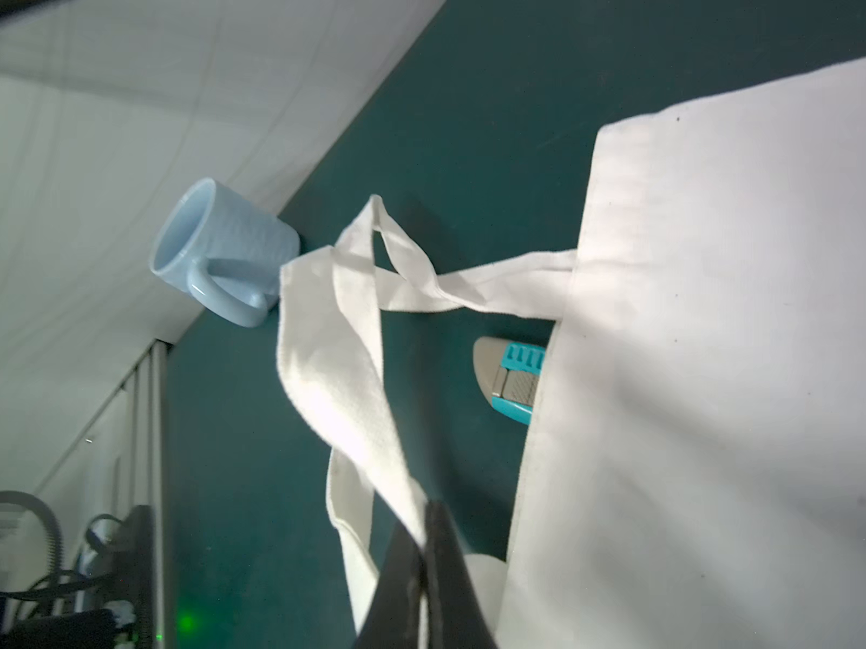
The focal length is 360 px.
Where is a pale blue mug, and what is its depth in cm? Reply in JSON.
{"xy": [224, 246], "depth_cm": 30.0}
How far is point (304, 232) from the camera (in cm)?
35.9
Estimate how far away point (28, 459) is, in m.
0.489
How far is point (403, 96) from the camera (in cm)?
35.4
